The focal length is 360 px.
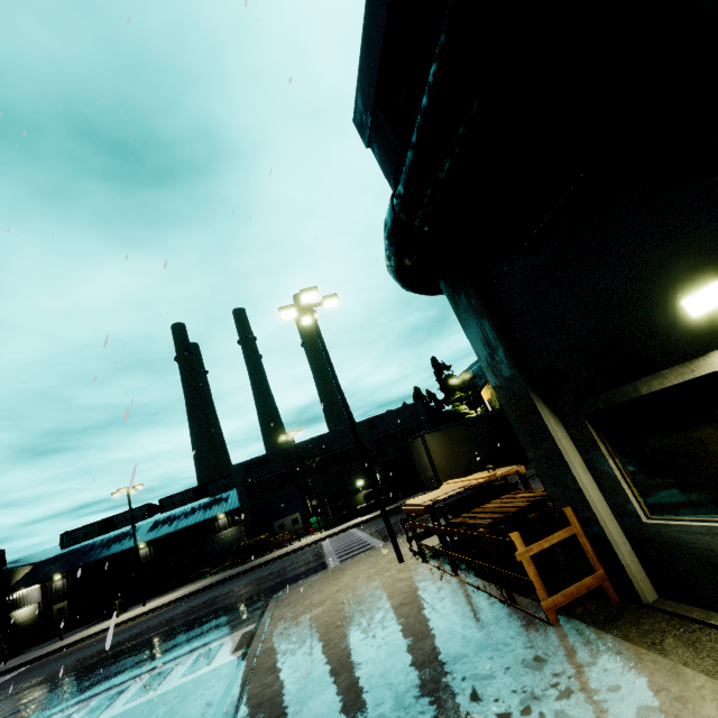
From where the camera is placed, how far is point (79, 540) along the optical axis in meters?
46.4

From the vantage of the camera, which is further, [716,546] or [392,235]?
[392,235]

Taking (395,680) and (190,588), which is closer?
(395,680)

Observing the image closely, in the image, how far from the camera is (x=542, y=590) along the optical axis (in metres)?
5.11

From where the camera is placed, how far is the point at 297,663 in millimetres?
6980

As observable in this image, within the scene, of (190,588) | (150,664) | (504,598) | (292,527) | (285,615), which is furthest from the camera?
(292,527)

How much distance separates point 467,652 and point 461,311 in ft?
17.9

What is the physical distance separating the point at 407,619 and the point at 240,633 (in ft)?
25.6

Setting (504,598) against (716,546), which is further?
(504,598)

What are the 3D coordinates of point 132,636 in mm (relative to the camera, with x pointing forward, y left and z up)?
(19266, 12131, -14901)

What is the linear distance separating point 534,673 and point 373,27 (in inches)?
419

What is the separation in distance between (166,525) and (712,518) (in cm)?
4993

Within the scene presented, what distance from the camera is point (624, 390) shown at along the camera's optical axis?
14.5 ft

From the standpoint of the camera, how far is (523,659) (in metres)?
4.50

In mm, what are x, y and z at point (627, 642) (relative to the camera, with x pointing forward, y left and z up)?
(4082, -3055, -3221)

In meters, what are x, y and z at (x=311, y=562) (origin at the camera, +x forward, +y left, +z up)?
(20.59, 2.74, -11.68)

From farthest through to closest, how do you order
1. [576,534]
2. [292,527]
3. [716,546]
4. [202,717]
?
[292,527], [202,717], [576,534], [716,546]

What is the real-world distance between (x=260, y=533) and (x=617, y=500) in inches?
1641

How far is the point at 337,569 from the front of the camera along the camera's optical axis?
14.4 m

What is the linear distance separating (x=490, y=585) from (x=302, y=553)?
22.7 m

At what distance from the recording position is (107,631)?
25.3 meters

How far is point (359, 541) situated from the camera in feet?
70.5

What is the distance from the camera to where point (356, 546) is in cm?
1992
